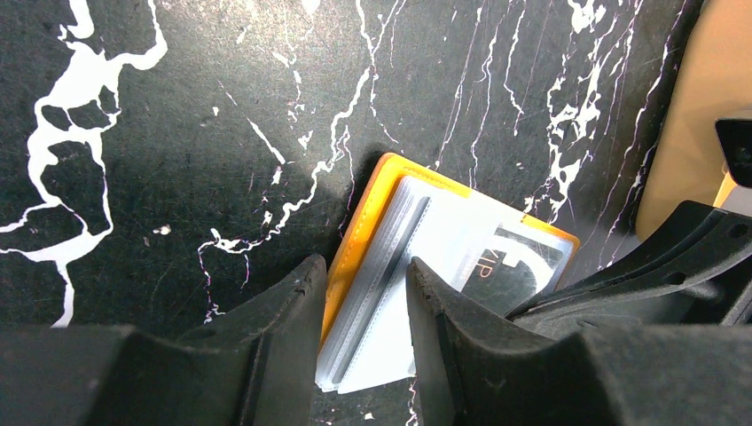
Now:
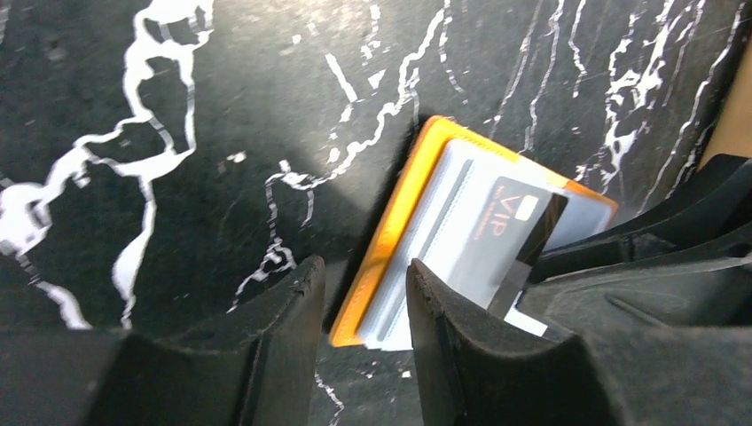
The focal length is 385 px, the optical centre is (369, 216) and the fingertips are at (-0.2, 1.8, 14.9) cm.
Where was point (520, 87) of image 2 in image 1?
[457, 132]
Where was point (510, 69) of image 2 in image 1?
[445, 117]
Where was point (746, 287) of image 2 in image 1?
[686, 308]
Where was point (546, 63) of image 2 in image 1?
[482, 107]
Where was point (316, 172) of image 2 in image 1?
[250, 235]
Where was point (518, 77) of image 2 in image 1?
[454, 123]
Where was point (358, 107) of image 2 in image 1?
[289, 169]
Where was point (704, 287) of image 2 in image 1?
[653, 309]
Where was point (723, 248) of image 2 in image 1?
[664, 277]
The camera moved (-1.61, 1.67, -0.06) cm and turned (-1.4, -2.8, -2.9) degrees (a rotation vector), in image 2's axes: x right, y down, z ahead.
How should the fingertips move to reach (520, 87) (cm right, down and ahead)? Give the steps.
In image 1: (457, 132)
Lens distortion: small
With the camera's turn undone = (457, 132) rotated by (1.4, 2.8, 2.9) degrees = (482, 126)
Disparity in y = 126 - 87 = 39 px
Pixels from centre = 126 - 216 = -90 px
Depth = (focal length · move down - pixels from centre · move ahead) / disparity = (385 · 1.67 - (-90) · (-0.06)) / 39 = (642.95 - 5.4) / 39 = 637.55 / 39 = 16.3 cm
Right of the camera = (x - centre x) · depth / focal length = (520 - 369) · 16.3 / 385 = 6.4 cm
Down from the camera = (y - centre y) · depth / focal length = (87 - 216) · 16.3 / 385 = -5.5 cm
Offset = (right, down, depth) - fingertips = (6.4, -5.5, 16.3) - (-0.2, 1.8, 14.9) = (6.6, -7.3, 1.4) cm
If I closed now, would that point be between the fingertips? no
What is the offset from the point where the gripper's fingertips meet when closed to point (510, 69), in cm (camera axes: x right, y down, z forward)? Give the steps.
In image 1: (445, 117)
Lens distortion: small
With the camera's turn undone = (445, 117) rotated by (1.4, 2.8, 2.9) degrees = (471, 110)
Disparity in y = 110 - 69 = 41 px
Pixels from centre = 110 - 216 = -106 px
Depth = (focal length · move down - pixels from centre · move ahead) / disparity = (385 · 1.67 - (-106) · (-0.06)) / 41 = (642.95 - 6.36) / 41 = 636.59 / 41 = 15.5 cm
Right of the camera = (x - centre x) · depth / focal length = (510 - 369) · 15.5 / 385 = 5.7 cm
Down from the camera = (y - centre y) · depth / focal length = (69 - 216) · 15.5 / 385 = -5.9 cm
Offset = (right, down, depth) - fingertips = (5.7, -5.9, 15.5) - (-0.2, 1.8, 14.9) = (5.9, -7.7, 0.6) cm
If I closed now, would that point be between the fingertips? no
